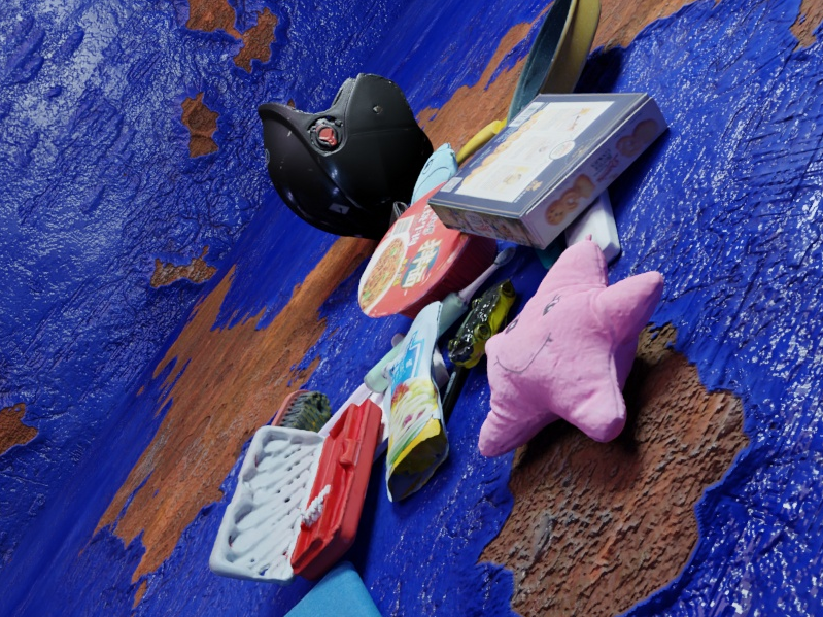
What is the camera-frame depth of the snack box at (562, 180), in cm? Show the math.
Opposite edges: (477, 235), (621, 93)
Real size across the line of sight ≈ 20.0 cm
Size in pixels = √((621 − 477)² + (235 − 93)²) = 202 px
Focal length ≈ 950 px
Distance = focal length × real size / size in pixels = 950 × 20.0 / 202 = 94.1 cm
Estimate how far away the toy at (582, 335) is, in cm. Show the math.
Opposite edges: (578, 242), (520, 447)
Real size across the line of sight ≈ 16.0 cm
Size in pixels = √((578 − 520)² + (447 − 242)²) = 213 px
Distance = focal length × real size / size in pixels = 950 × 16.0 / 213 = 71.4 cm
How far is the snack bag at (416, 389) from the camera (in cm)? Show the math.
Opposite edges: (417, 314), (417, 491)
Real size across the line of sight ≈ 16.8 cm
Size in pixels = 491 − 314 = 177 px
Distance = focal length × real size / size in pixels = 950 × 16.8 / 177 = 90.2 cm
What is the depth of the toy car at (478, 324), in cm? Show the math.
Opposite edges: (508, 280), (458, 367)
Real size across the line of sight ≈ 9.5 cm
Size in pixels = √((508 − 458)² + (367 − 280)²) = 100 px
Distance = focal length × real size / size in pixels = 950 × 9.5 / 100 = 90.2 cm
